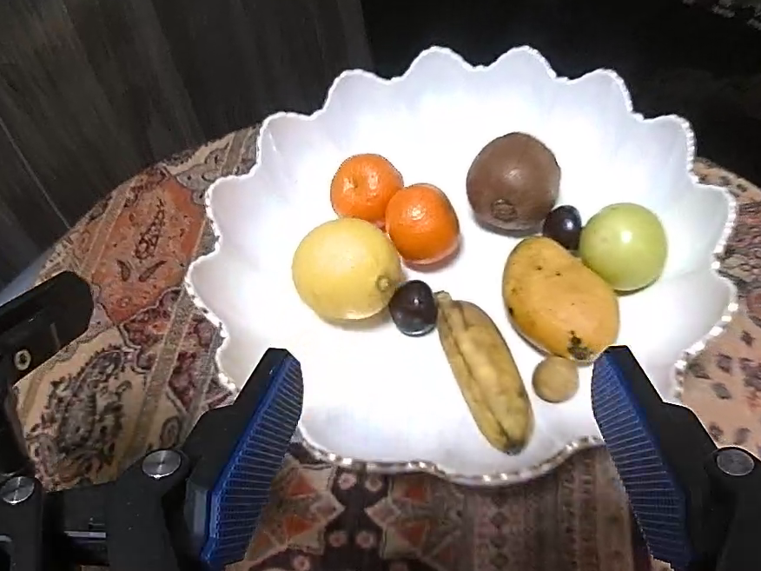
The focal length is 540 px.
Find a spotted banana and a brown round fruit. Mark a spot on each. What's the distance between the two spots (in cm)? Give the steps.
Spotted banana: pixel (486, 377), depth ~ 23.3 cm
Brown round fruit: pixel (512, 182), depth ~ 30.0 cm
Gap in the image plane ~ 9.3 cm
Depth gap = 30.0 - 23.3 = 6.7 cm
Total distance = sqrt(gap in the image plane**2 + depth gap**2) = sqrt(9.3**2 + 6.7**2) = 11.5 cm
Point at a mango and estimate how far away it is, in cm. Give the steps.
Location: (558, 302)
Opposite edges: (526, 340), (588, 268)
Size in pixels = sqrt((588 - 526)**2 + (340 - 268)**2) = 95 px
Actual size ~ 4.8 cm
Distance from the camera = focal length * actual size / size in pixels = 540 * 4.8 / 95 = 27.3 cm
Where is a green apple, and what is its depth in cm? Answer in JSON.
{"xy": [622, 245], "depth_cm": 26.5}
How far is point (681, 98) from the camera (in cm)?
40.6
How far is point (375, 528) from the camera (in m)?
0.222
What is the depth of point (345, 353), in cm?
28.3
